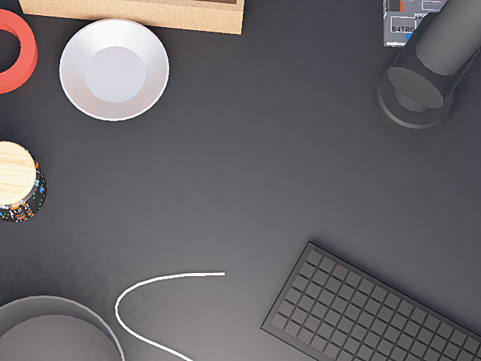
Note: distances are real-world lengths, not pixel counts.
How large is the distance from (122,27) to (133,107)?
11.5 cm

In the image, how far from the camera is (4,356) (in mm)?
1393

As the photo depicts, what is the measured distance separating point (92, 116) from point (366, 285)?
42.2 centimetres

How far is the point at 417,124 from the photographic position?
146.4cm

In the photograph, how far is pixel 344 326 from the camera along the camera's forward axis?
1407 mm

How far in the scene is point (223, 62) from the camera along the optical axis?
1.514m

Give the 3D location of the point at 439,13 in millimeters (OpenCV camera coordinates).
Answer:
(225, -188, 1252)

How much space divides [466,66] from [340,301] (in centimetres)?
33.5

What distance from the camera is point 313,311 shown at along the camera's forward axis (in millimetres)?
1411

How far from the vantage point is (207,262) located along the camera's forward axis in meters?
1.439

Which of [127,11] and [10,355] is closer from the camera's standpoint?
[10,355]

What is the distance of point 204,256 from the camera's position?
4.729 ft

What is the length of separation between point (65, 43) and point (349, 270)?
1.620 ft

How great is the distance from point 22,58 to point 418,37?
526 millimetres

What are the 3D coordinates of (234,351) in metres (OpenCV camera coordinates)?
(-0.007, 0.218, 1.410)

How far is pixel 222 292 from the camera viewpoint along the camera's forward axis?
4.690ft

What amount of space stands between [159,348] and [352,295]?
10.09 inches

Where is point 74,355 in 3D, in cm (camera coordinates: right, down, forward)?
(-20.9, 22.1, 139.7)

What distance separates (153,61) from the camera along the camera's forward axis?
1498 millimetres
